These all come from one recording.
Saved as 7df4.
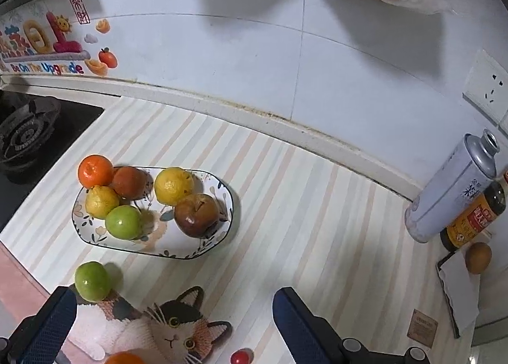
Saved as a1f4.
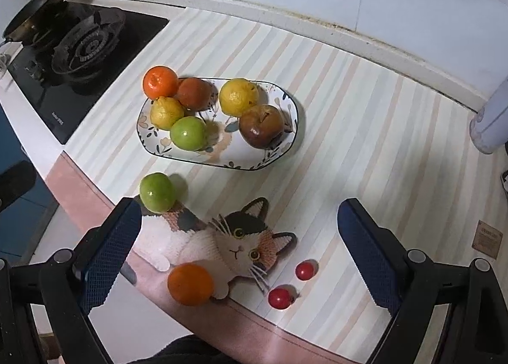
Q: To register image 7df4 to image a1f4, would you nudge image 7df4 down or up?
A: up
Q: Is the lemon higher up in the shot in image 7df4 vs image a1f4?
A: no
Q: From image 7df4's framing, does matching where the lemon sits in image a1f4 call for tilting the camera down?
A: yes
